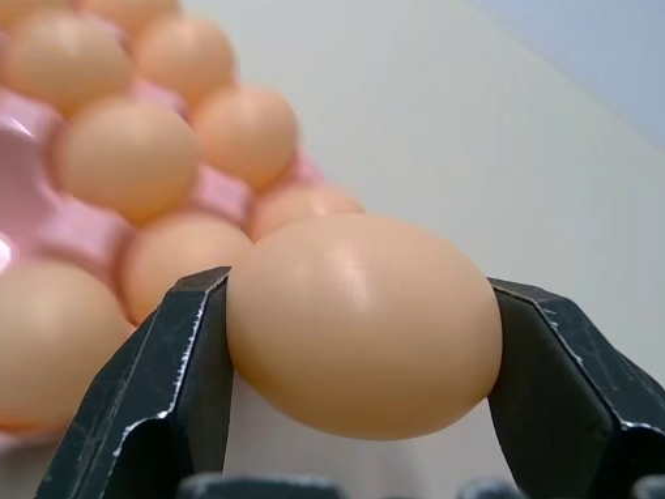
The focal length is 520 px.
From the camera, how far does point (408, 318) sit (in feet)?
0.258

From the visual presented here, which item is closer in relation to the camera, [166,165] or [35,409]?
[35,409]

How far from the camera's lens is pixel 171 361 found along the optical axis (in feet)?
0.212

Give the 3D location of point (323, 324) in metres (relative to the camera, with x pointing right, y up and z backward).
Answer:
(-0.001, -0.011, -0.078)

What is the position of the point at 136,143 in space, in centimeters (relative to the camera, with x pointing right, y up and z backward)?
(-5.1, 2.8, -13.4)

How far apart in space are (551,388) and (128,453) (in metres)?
0.055

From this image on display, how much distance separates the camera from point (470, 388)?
0.263 ft

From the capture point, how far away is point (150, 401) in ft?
0.196

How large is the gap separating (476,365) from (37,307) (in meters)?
0.083

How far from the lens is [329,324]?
77mm

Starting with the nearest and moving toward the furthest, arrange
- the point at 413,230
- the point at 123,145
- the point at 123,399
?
the point at 123,399 < the point at 413,230 < the point at 123,145

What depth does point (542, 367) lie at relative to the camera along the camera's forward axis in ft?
0.239

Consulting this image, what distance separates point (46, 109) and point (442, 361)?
13.1 cm

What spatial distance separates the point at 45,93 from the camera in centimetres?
14.5

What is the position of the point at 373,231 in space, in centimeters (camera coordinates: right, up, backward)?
(0.7, 0.3, -9.0)

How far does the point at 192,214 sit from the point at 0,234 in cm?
4.8

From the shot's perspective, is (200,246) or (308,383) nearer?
(308,383)

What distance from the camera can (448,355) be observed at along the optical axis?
7.8 centimetres

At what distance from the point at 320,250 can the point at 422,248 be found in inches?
0.71

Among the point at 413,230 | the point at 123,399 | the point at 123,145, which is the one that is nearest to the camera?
the point at 123,399

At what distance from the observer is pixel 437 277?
85 millimetres

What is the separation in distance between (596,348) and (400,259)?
0.103 feet

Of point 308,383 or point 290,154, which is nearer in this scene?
point 308,383
